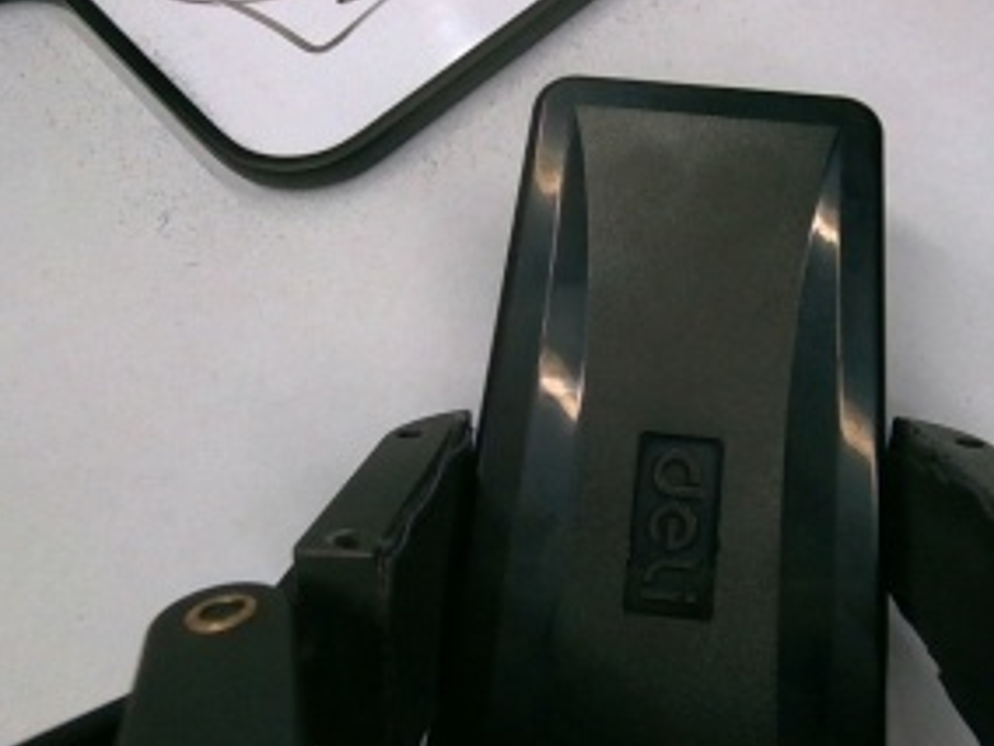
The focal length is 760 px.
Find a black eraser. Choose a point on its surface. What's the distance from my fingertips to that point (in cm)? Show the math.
Where the fingertips would meet: at (660, 453), depth ~ 11.2 cm
Black eraser: at (684, 464), depth ~ 8.1 cm
Ahead = object depth - fingertip depth = 8.1 - 11.2 = -3.1 cm
Right of the fingertips ~ 0.0 cm
Down from the fingertips ~ -0.1 cm
Total distance = sqrt(ahead**2 + right**2 + down**2) = sqrt((-3.1)**2 + 0.0**2 + (-0.1)**2) = 3.1 cm
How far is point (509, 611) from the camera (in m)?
0.079
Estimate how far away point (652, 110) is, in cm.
9.0
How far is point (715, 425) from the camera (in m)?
0.082
